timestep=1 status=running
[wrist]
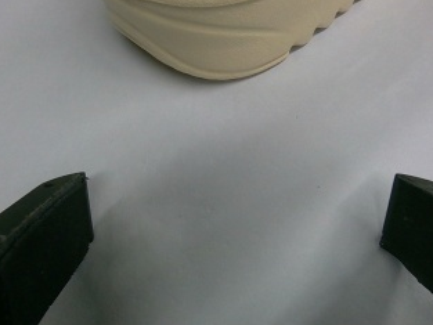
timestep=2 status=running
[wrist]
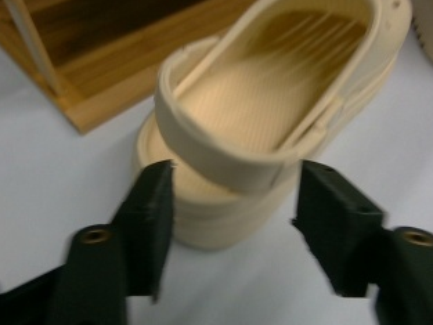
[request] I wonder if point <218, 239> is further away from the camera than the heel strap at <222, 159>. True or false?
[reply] True.
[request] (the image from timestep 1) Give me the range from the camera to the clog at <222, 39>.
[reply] 4.3 inches.
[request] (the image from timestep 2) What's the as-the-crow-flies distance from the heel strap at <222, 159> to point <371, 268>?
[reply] 2.7 inches.
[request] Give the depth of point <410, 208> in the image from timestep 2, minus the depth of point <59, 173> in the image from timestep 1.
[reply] 3.9 inches.
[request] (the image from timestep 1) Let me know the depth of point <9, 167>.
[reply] 4.3 inches.
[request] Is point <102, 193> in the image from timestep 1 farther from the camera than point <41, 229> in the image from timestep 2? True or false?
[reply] False.
